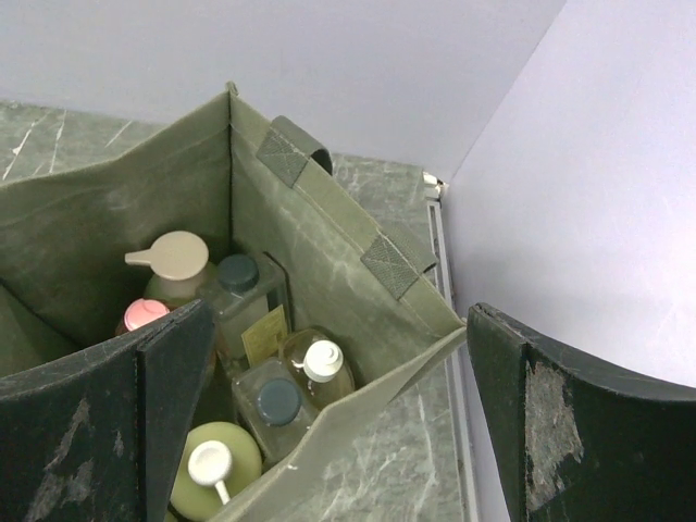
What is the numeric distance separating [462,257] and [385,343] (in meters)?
0.357

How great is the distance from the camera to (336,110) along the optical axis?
64.5 cm

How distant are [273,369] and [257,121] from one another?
0.196 m

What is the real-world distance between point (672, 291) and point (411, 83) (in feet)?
1.379

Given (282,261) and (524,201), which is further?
(524,201)

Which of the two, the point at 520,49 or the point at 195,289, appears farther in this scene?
the point at 520,49

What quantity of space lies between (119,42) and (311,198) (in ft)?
1.438

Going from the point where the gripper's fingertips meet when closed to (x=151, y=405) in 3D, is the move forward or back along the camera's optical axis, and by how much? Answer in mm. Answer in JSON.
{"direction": "back", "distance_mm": 44}

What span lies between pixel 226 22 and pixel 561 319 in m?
0.522

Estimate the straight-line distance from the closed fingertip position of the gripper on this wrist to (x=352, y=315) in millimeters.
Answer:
205

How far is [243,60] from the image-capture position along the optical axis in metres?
0.574

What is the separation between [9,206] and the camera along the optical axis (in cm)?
24.6

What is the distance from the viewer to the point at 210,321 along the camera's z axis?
0.150m

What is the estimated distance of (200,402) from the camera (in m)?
0.464

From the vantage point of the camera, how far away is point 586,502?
74 mm

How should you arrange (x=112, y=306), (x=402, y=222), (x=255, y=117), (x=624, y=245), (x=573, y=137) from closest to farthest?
(x=255, y=117)
(x=624, y=245)
(x=112, y=306)
(x=573, y=137)
(x=402, y=222)

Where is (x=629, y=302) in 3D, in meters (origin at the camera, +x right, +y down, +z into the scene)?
(0.226, 0.037, 0.352)

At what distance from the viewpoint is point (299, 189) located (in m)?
0.311

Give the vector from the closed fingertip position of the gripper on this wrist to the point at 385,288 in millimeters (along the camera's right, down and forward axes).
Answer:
(23, 4, 144)

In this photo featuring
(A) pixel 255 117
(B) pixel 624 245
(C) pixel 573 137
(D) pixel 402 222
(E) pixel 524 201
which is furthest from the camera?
(D) pixel 402 222

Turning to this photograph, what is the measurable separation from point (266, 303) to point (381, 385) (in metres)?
0.196

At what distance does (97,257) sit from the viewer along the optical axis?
0.341m

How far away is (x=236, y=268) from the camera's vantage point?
376 millimetres

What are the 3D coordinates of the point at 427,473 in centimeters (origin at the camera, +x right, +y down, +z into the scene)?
(8.4, 25.2, 49.6)

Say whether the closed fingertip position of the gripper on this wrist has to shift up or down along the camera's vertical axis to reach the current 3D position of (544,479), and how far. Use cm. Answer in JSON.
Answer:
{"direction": "down", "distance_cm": 3.0}

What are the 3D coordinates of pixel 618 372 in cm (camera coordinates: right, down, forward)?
(5.1, 2.2, 8.3)
